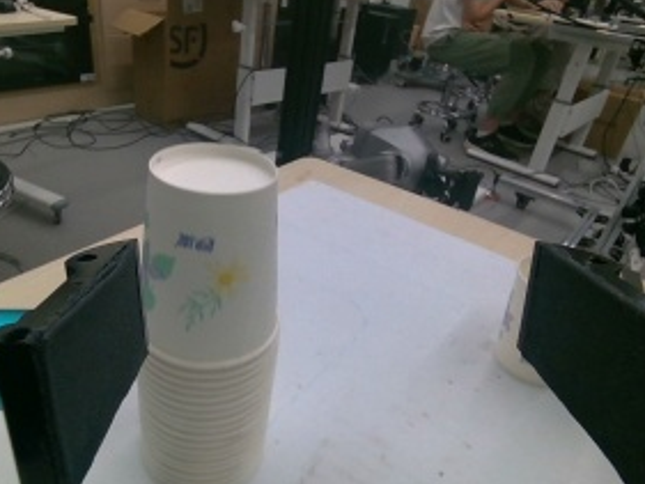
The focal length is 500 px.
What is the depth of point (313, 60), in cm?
132.1
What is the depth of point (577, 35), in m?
1.317
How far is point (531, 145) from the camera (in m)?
2.719
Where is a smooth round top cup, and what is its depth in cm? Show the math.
Position in the image: (210, 168)
Edge pixels: (150, 169), (274, 169)
Span in pixels = 274 − 150 = 124 px
Actual span ≈ 5.2 cm
Depth = focal length × actual span ÷ span in pixels = 500 × 5.2 ÷ 124 = 21.0 cm
